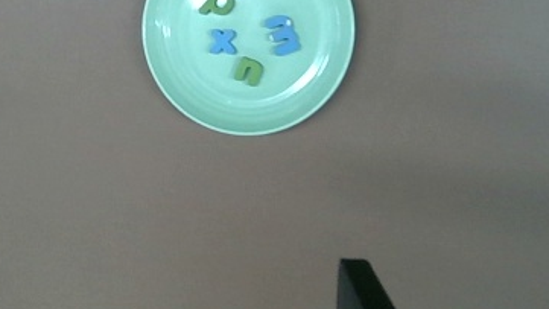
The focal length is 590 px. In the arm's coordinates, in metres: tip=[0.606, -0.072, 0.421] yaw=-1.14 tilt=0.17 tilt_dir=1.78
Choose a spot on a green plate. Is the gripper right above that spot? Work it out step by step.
Green plate: at (241, 111)
Spot straight below the gripper: (262, 110)
Error right in the image ≈ -0.021 m
Error up in the image ≈ -0.002 m
Image right, in the arm's axes = (cos(yaw), sin(yaw)) = (cos(-1.14), sin(-1.14)) = (0.418, -0.909)
Image up, in the arm's axes = (-sin(yaw), cos(yaw)) = (0.909, 0.418)
Move = error right × image right + error up × image up = -0.021 × (0.418, -0.909) + (-0.002) × (0.909, 0.418) = (-0.011, 0.018) m
Goal = tip + move = (0.606, -0.072) + (-0.011, 0.018) = (0.595, -0.054) m
Distance to move = √((-0.011)² + 0.018²) = 0.021 m
Lined up (within 0.02 m)? 0.021 ≥ 0.02, so no
